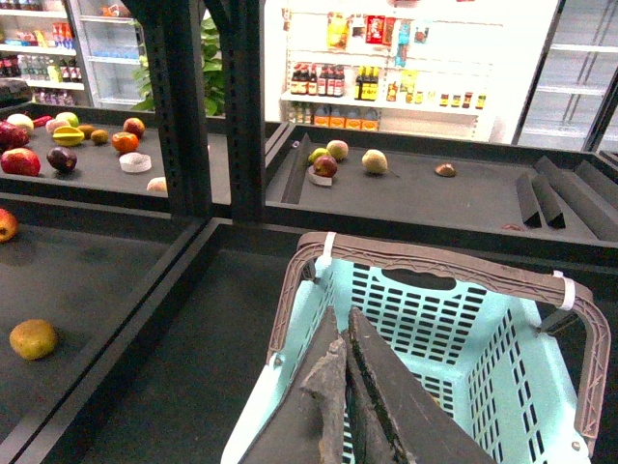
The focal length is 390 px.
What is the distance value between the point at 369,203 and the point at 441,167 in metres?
0.429

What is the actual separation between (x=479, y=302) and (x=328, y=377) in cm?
55.1

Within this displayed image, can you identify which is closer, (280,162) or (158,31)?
(158,31)

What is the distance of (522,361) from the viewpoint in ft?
1.446

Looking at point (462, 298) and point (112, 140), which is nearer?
point (462, 298)

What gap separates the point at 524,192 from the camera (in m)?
1.253

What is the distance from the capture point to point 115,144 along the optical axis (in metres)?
1.414

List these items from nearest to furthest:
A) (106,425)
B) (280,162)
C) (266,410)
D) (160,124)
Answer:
1. (266,410)
2. (106,425)
3. (160,124)
4. (280,162)

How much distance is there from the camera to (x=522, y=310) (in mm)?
471

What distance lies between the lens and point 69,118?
5.085 feet

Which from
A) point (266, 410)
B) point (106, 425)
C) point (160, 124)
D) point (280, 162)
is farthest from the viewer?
point (280, 162)

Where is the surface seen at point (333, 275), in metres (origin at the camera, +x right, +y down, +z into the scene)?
(0.038, 0.058, 0.587)

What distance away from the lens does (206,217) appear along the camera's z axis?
0.918 m

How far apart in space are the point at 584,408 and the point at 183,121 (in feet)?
2.594

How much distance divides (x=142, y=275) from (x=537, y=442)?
2.409 feet

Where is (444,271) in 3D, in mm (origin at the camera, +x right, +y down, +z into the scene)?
(126, 31, 356)

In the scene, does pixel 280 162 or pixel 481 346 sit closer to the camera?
pixel 481 346

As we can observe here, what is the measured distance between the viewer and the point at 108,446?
502 mm

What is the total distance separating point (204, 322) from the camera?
0.701 metres

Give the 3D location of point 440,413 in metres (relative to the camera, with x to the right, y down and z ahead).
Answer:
(0.023, 0.031, 0.067)

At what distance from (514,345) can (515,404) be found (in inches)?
2.86

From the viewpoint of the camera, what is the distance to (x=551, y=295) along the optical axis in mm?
335

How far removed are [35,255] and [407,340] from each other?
819 mm
